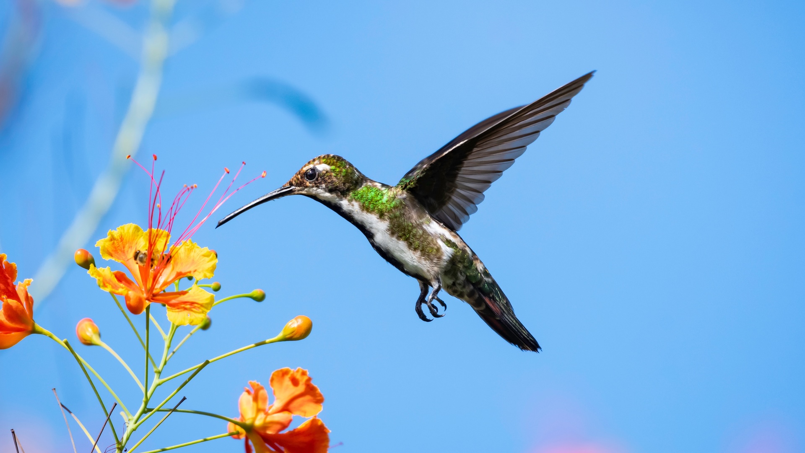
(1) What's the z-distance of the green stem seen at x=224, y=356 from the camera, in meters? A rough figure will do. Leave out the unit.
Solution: 0.25
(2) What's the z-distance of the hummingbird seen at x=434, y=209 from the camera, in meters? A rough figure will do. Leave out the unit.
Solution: 0.36
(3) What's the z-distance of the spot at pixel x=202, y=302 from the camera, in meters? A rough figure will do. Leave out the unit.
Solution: 0.26
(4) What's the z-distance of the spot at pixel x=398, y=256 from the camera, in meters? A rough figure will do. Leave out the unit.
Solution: 0.33
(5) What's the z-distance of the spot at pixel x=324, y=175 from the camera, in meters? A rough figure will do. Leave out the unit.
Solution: 0.33
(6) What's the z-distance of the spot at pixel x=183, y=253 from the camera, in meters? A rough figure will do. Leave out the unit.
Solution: 0.27
